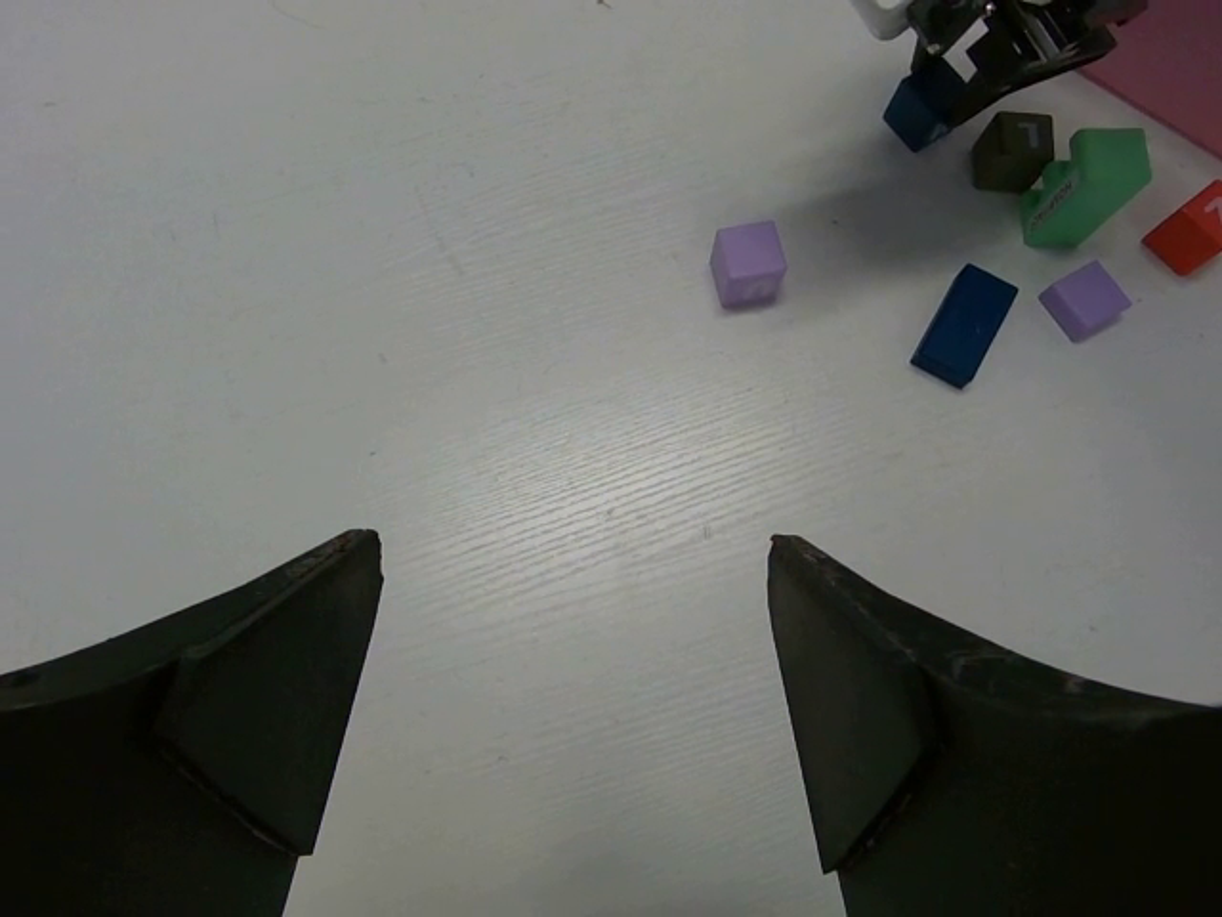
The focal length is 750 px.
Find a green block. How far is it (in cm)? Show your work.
Position in the image: (1083, 191)
Endpoints: (1059, 161), (1112, 214)
Size in the image = √((1112 - 1059)² + (214 - 161)²) = 75 px
Actual size ≈ 3.7 cm
Depth = focal length × actual size / size in the image = 750 × 3.7 / 75 = 37.0 cm
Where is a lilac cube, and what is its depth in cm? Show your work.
Position in the image: (749, 266)
Endpoints: (742, 227), (755, 304)
Size in the image = √((755 - 742)² + (304 - 227)²) = 78 px
Actual size ≈ 4.1 cm
Depth = focal length × actual size / size in the image = 750 × 4.1 / 78 = 39.4 cm
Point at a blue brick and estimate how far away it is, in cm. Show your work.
Position in the image: (974, 310)
Endpoints: (937, 377), (993, 275)
Size in the image = √((993 - 937)² + (377 - 275)²) = 116 px
Actual size ≈ 6.2 cm
Depth = focal length × actual size / size in the image = 750 × 6.2 / 116 = 40.1 cm
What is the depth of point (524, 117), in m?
0.434
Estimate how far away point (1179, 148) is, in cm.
41.9
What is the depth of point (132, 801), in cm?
7.2
